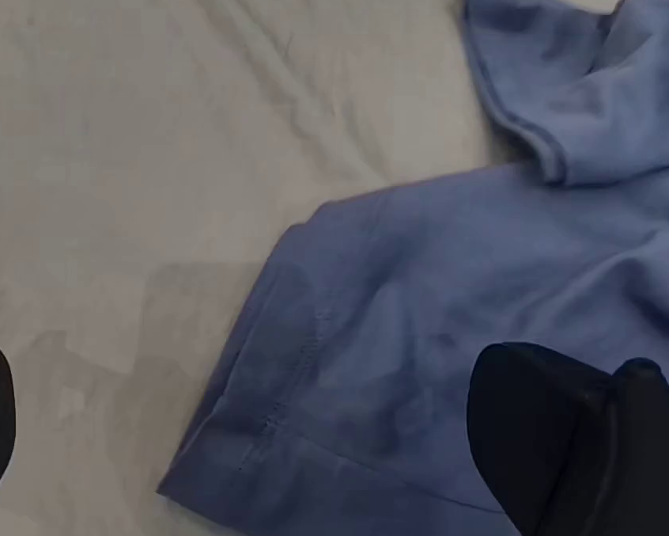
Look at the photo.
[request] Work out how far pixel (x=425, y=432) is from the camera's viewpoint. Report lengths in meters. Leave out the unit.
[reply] 0.131
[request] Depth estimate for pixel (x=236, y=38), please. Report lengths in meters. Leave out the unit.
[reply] 0.184
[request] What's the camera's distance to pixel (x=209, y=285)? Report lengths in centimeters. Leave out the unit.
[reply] 14.1
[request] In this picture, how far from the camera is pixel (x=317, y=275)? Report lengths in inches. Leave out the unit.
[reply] 5.7
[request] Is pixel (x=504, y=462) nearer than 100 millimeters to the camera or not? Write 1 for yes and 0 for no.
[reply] 1
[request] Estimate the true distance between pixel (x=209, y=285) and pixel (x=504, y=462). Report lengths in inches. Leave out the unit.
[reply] 3.9
